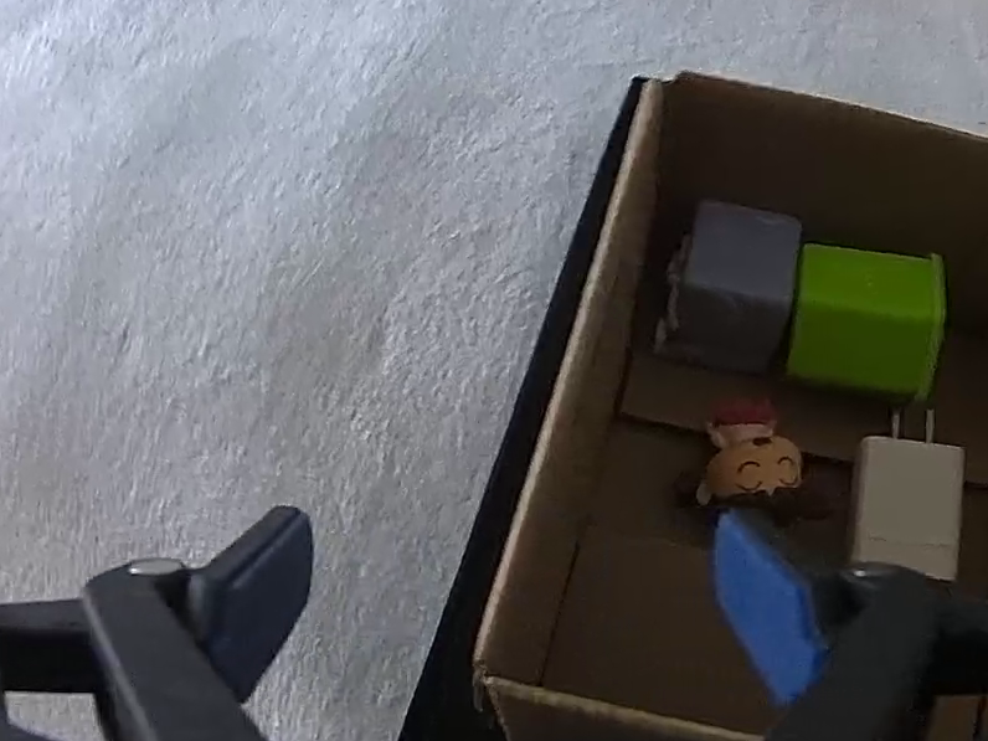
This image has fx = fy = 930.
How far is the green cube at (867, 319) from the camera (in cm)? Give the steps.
Real size ≈ 4.6 cm
Edge pixels: (859, 392), (876, 251)
Size in the image = sqrt((876 - 859)^2 + (392 - 251)^2) = 142 px
Distance from the camera = focal length * real size / size in the image = 930 * 4.6 / 142 = 30.1 cm
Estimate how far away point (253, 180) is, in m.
0.405
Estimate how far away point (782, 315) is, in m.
0.286
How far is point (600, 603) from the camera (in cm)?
27.1
